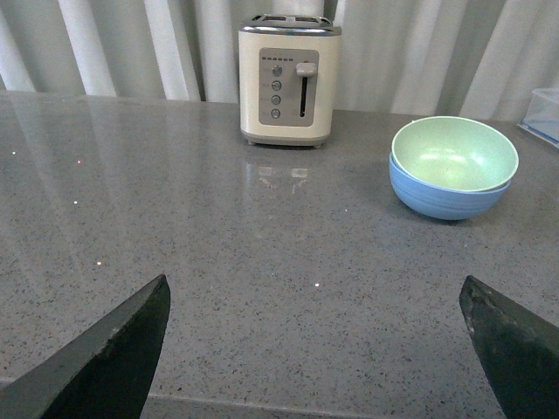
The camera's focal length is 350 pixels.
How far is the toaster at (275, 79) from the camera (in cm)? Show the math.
Physical size ≈ 14.7 cm
Edge pixels: (239, 78), (335, 82)
Apparent size = √((335 − 239)² + (82 − 78)²) = 96 px
Depth = focal length × physical size / apparent size = 350 × 14.7 / 96 = 53.6 cm
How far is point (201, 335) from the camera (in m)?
0.266
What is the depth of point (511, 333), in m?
0.081
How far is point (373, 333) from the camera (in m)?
0.274
